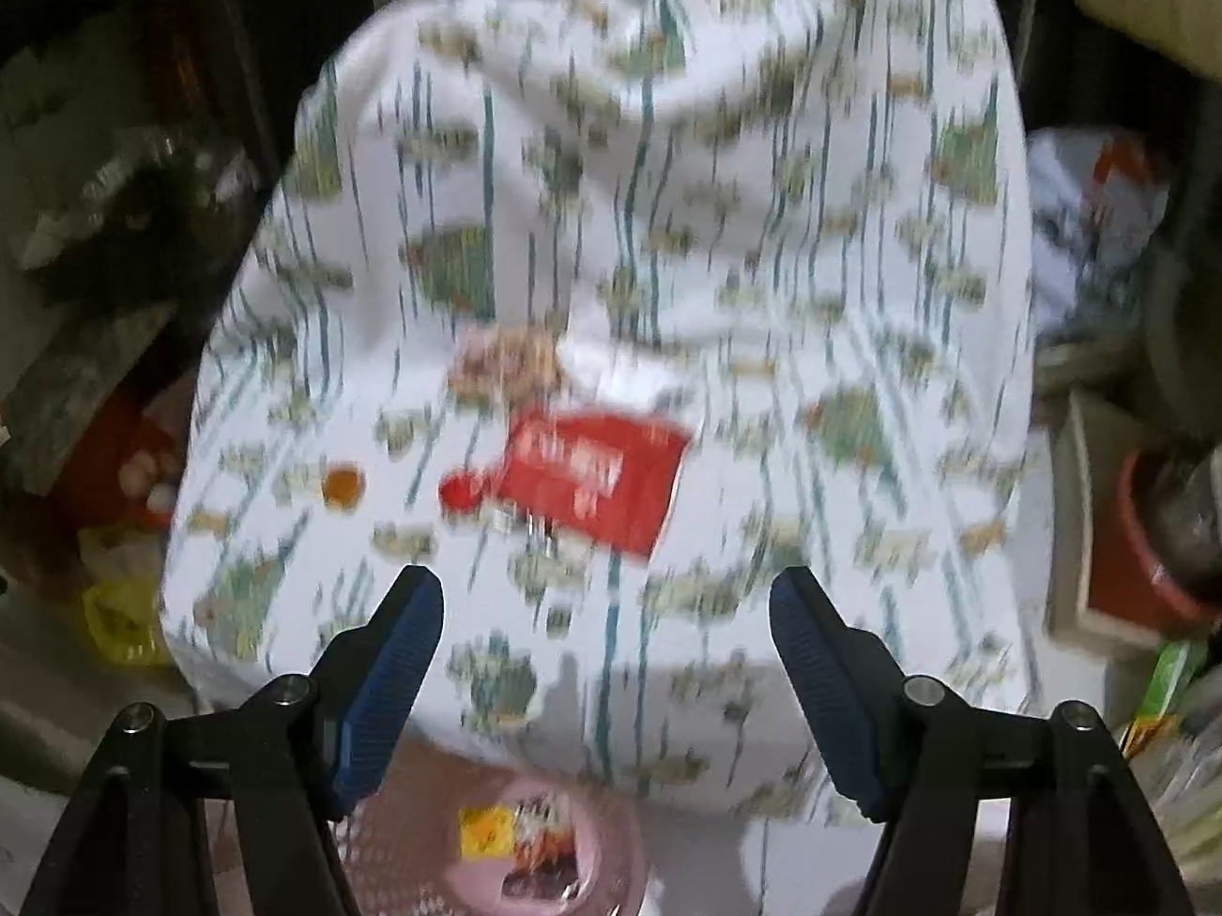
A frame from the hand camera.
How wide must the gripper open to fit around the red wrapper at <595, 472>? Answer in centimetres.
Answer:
9.9 cm.
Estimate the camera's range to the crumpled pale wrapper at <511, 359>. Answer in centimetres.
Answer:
36.8 cm.
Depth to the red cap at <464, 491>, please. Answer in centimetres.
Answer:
34.5 cm.
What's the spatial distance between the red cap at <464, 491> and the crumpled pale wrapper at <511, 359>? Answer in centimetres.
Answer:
9.0 cm.
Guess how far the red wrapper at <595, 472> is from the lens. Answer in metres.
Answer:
0.321 m.
